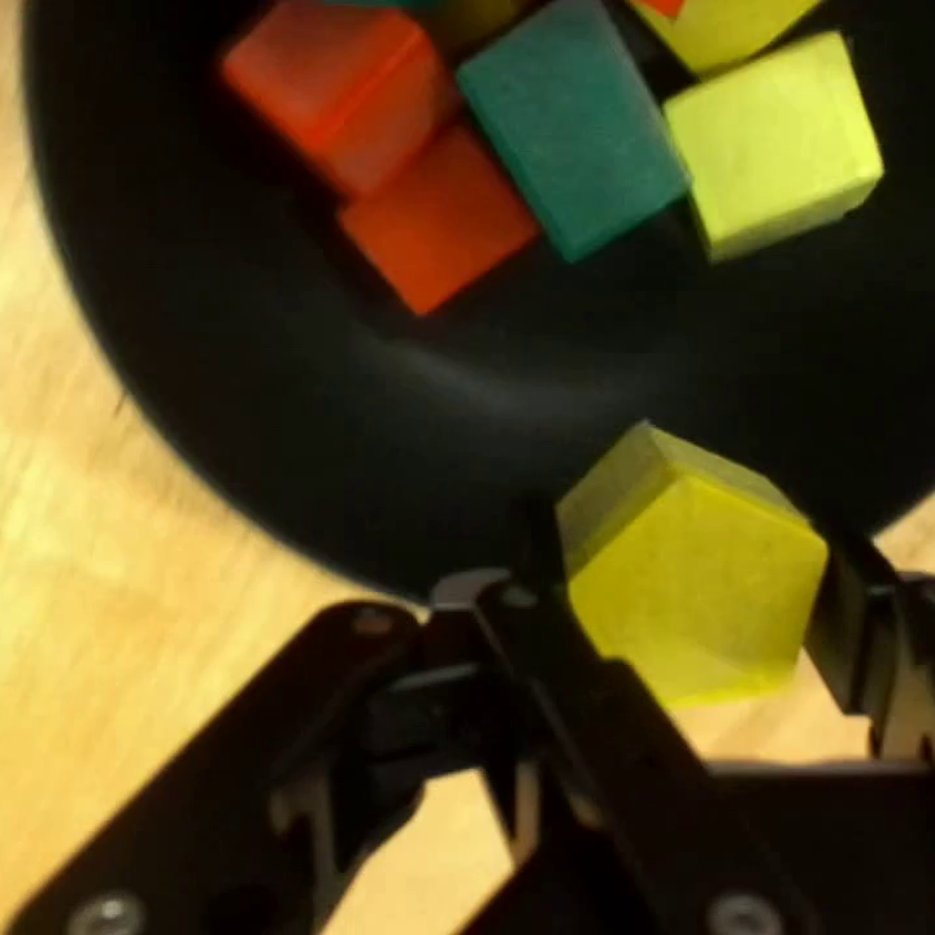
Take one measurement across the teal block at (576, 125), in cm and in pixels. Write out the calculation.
Real span ~ 2.9 cm
Endpoints: (504, 168), (645, 85)
Span in pixels = sqrt((645 - 504)**2 + (168 - 85)**2) = 164 px
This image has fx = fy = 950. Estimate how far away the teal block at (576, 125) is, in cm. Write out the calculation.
Depth = focal length * real span / span in pixels = 950 * 2.9 / 164 = 16.8 cm
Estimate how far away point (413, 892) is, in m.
0.302
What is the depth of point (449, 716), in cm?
11.8
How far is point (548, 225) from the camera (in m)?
0.181
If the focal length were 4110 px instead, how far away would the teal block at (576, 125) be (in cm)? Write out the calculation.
Depth = focal length * real span / span in pixels = 4110 * 2.9 / 164 = 72.7 cm
